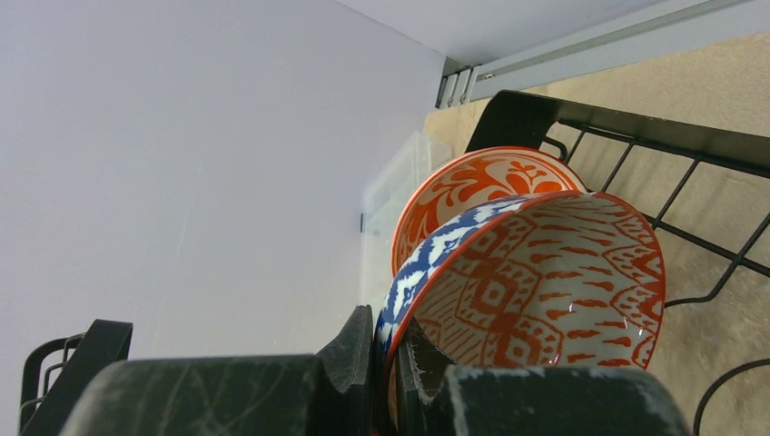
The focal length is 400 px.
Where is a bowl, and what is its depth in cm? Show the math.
Position in the image: (501, 172)
Endpoints: (396, 229), (557, 158)
Span in the image = sqrt((557 - 396)^2 + (229 - 158)^2) = 176 px
True span: about 8.9 cm
Depth = focal length * true span / span in the image = 400 * 8.9 / 176 = 20.2 cm
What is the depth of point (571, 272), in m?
0.157
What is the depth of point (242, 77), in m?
0.422
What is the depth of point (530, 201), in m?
0.113
